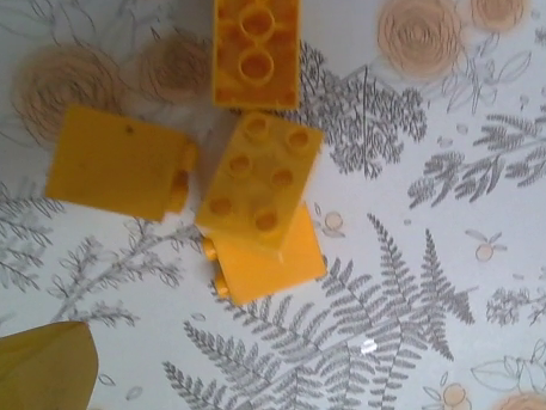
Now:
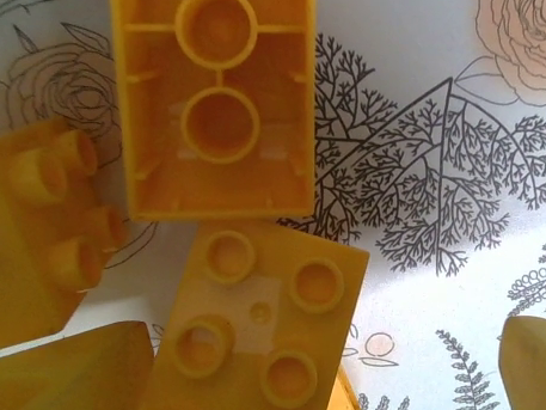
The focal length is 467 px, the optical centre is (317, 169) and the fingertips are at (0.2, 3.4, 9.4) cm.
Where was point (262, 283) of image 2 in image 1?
[271, 141]
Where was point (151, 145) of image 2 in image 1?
[224, 74]
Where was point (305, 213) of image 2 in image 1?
[294, 108]
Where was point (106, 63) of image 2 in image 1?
[194, 48]
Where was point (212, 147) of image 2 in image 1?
[251, 76]
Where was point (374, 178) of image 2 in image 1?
[328, 117]
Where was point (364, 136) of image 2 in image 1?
[322, 94]
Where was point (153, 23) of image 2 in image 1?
[227, 21]
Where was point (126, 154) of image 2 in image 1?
[211, 75]
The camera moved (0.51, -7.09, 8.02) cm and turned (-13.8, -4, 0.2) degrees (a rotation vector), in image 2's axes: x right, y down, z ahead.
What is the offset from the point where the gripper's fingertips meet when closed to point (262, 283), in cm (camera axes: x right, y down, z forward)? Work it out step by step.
Same point in image 1: (271, 141)
Lens distortion: small
With the camera's turn undone = (271, 141) rotated by (13.8, 4, -0.2) degrees = (302, 25)
Shift in y = 25 - 283 = -258 px
Pixels from centre = 25 - 169 = -144 px
Depth = (focal length · move down - pixels from centre · move ahead) / shift = (467 · (-7.09) - (-144) · 8.02) / (-258) = (-3311.03 - (-1154.88)) / (-258) = -2156.15 / (-258) = 8.4 cm
Right of the camera = (x - centre x) · depth / focal length = (262 - 317) · 8.4 / 467 = -1.0 cm
Down from the camera = (y - centre y) · depth / focal length = (283 - 169) · 8.4 / 467 = 2.1 cm
From the fingertips = (right, down, depth) - fingertips = (-1.0, 2.1, 8.4) - (0.2, 3.4, 9.4) = (-1.2, -1.3, -1.0) cm
Between the fingers? maybe
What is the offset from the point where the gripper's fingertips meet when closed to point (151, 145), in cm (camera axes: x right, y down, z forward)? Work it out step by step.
Same point in image 1: (224, 74)
Lens distortion: small
With the camera's turn undone = (224, 74) rotated by (13.8, 4, -0.2) degrees = (251, -49)
Shift in y = -49 - 145 = -194 px
Pixels from centre = -49 - 169 = -218 px
Depth = (focal length · move down - pixels from centre · move ahead) / shift = (467 · (-7.09) - (-218) · 8.02) / (-194) = (-3311.03 - (-1748.36)) / (-194) = -1562.67 / (-194) = 8.1 cm
Right of the camera = (x - centre x) · depth / focal length = (151 - 317) · 8.1 / 467 = -2.9 cm
Down from the camera = (y - centre y) · depth / focal length = (145 - 169) · 8.1 / 467 = -0.4 cm
From the fingertips = (right, down, depth) - fingertips = (-2.9, -0.4, 8.1) - (0.2, 3.4, 9.4) = (-3.1, -3.8, -1.3) cm
Between the fingers? no
